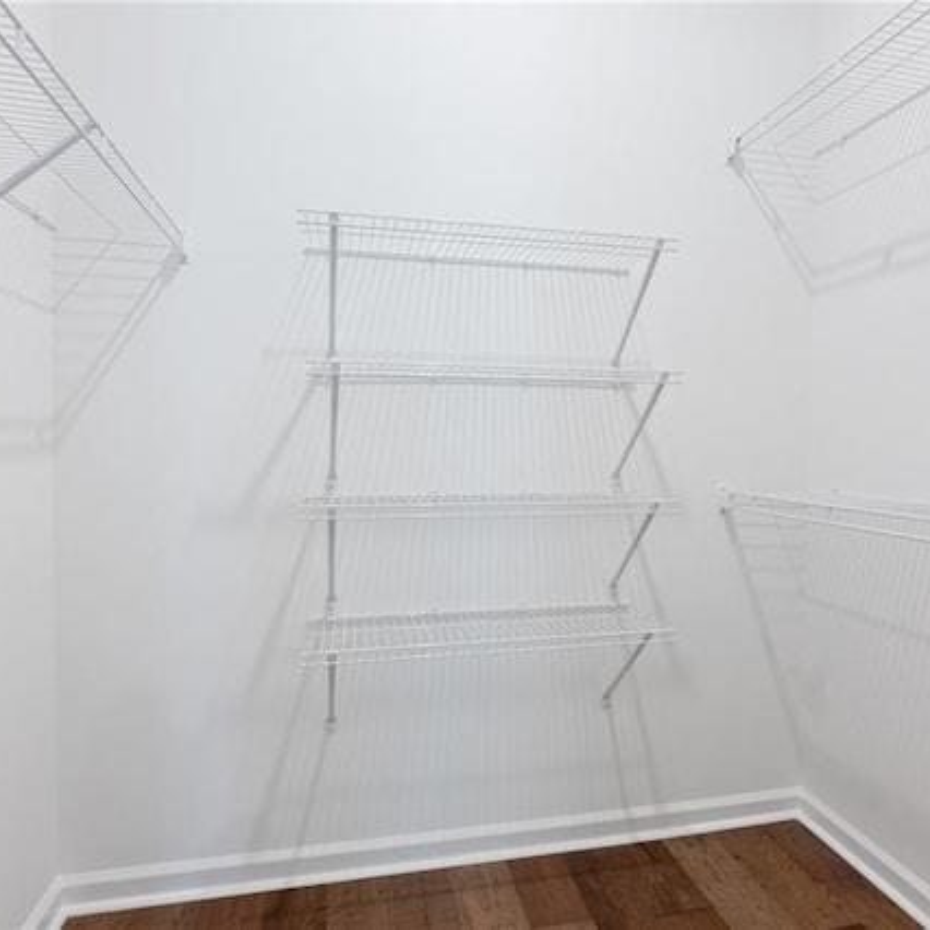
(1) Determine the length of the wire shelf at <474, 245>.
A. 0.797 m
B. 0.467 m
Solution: A
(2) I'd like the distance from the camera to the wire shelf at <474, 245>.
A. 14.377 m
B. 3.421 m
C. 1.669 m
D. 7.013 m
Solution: C
